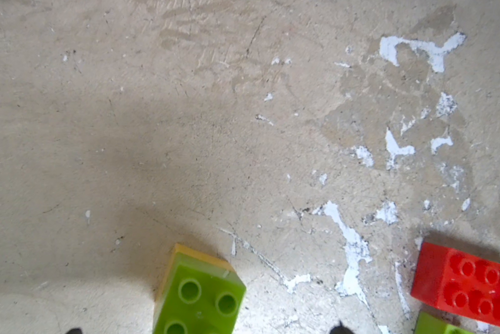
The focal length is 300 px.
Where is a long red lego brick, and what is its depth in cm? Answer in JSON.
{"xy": [465, 285], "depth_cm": 16.6}
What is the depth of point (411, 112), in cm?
18.6
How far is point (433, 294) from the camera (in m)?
0.17
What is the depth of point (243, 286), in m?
0.13
